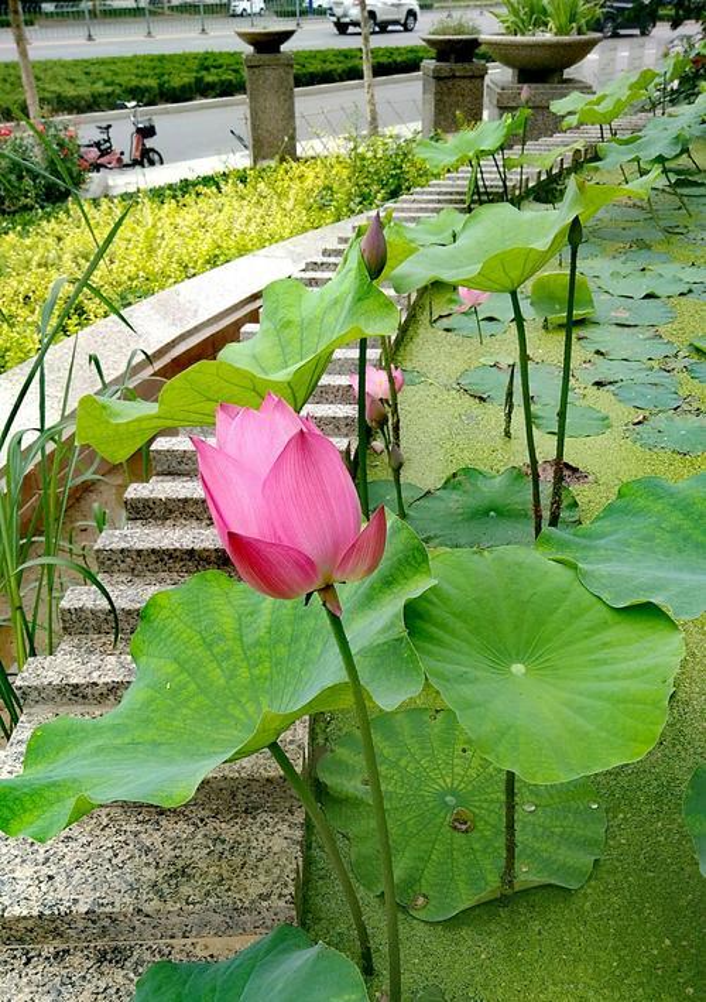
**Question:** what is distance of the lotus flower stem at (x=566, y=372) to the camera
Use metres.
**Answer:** 2.172 m

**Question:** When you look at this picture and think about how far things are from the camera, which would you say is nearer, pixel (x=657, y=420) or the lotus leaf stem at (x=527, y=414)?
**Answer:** The lotus leaf stem at (x=527, y=414)

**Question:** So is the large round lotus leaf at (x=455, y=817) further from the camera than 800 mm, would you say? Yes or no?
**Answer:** Yes

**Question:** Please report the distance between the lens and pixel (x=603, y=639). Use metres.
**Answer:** 1.632 m

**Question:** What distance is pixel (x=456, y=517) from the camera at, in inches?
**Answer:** 93.6 in

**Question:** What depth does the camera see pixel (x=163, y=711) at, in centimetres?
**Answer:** 160.3 cm

